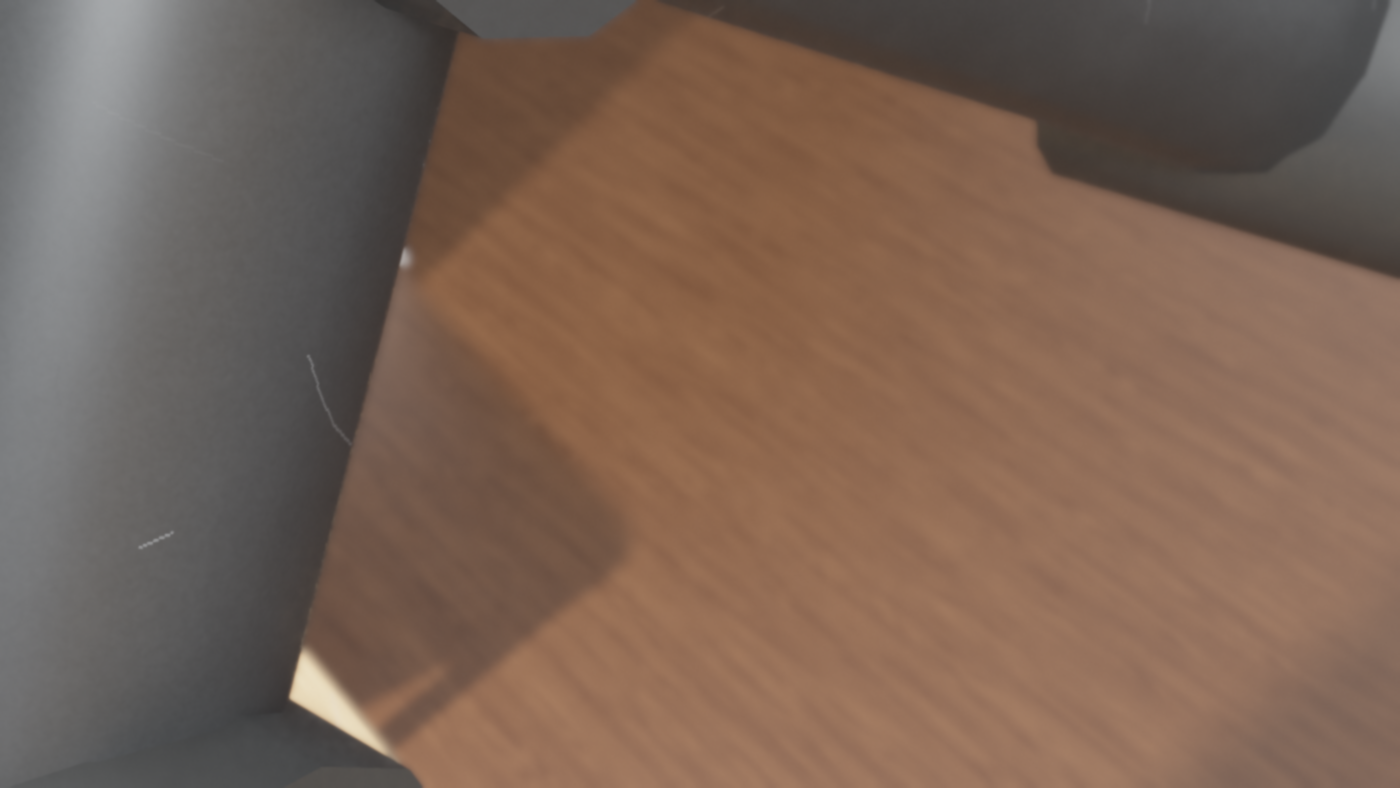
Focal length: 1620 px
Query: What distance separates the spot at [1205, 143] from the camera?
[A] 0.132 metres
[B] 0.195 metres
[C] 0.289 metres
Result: C
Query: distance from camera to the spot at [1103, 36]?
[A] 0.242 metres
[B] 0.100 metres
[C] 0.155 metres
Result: A
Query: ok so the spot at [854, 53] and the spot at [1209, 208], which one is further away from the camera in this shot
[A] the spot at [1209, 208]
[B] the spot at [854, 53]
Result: A
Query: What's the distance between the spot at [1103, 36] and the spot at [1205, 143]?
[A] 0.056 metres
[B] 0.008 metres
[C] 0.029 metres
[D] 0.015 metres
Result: A
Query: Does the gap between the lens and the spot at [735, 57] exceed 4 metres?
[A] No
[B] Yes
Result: A
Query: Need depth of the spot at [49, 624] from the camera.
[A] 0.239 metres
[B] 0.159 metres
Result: B
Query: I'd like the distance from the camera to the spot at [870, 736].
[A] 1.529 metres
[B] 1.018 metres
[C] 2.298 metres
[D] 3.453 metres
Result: A
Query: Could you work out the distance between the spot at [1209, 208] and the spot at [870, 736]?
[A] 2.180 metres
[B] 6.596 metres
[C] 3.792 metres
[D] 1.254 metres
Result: D
